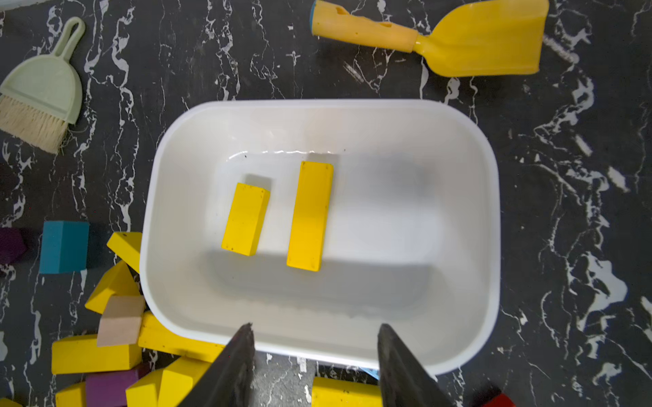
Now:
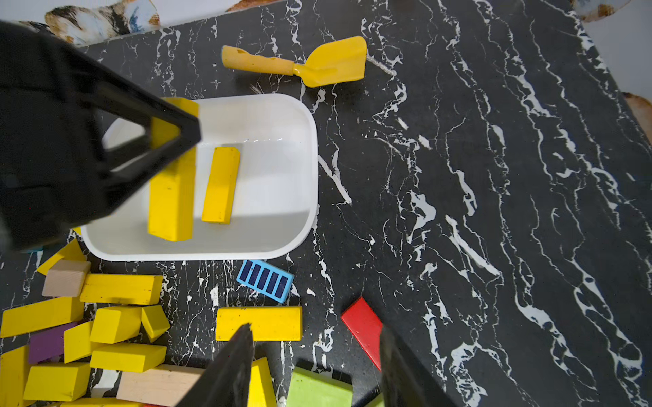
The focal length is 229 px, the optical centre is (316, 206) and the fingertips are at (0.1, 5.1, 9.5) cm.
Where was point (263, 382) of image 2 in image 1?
out of view
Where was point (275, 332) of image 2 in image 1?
out of view
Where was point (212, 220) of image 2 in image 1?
[301, 267]
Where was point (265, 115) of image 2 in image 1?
[391, 126]
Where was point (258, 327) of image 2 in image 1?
out of view
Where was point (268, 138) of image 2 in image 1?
[375, 152]
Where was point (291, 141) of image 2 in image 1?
[415, 164]
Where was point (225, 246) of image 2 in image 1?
[315, 301]
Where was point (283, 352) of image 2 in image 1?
out of view
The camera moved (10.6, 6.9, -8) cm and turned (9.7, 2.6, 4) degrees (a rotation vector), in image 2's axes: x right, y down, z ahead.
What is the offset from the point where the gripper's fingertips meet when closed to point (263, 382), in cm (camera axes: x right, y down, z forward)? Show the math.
Same point in image 1: out of view, so can't triangulate
Depth ≈ 22.1 cm
Right of the camera ≈ -5.1 cm
Down from the camera ≈ 16.0 cm
From the fingertips = (right, down, depth) - fingertips = (-5.1, 16.0, 22.1) - (0.1, 5.1, 9.5) = (-5.2, 10.9, 12.6) cm
If I closed now, would that point be between the fingertips? no
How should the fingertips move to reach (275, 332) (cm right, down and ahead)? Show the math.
Same point in image 1: out of view, so can't triangulate
Depth ≈ 23.4 cm
Right of the camera ≈ -4.1 cm
Down from the camera ≈ 12.1 cm
From the fingertips = (right, down, depth) - fingertips = (-4.1, 12.1, 23.4) - (0.1, 5.1, 9.5) = (-4.2, 7.0, 13.9) cm
If I closed now, would that point be between the fingertips? no
